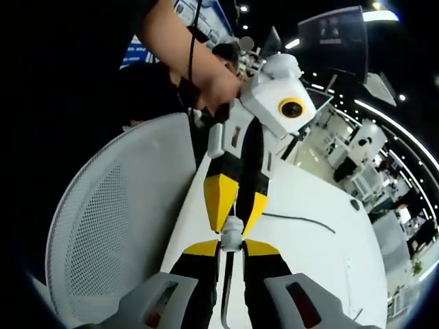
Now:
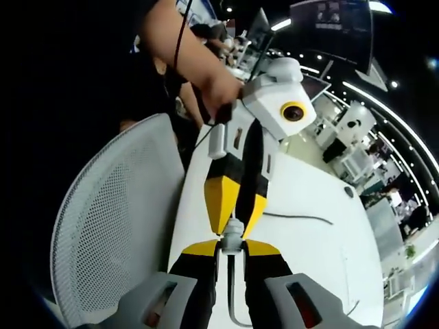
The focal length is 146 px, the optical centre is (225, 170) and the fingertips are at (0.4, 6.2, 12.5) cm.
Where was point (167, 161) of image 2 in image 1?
[176, 160]
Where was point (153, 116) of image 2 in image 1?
[164, 117]
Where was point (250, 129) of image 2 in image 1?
[248, 127]
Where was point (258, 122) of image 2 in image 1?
[257, 120]
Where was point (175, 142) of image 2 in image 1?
[190, 144]
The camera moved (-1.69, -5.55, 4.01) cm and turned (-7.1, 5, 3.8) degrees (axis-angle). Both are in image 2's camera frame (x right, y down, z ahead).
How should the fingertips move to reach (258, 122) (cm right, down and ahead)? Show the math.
Same point in image 1: (257, 120)
Lens distortion: too large to triangulate
Depth by eye: about 16.3 cm
Right of the camera: about 3.8 cm
Down from the camera: about -5.7 cm
Offset = (right, down, depth) - fingertips = (3.8, -5.7, 16.3) - (0.4, 6.2, 12.5) = (3.4, -11.9, 3.8) cm
Would closing now pinch that exact spot? no
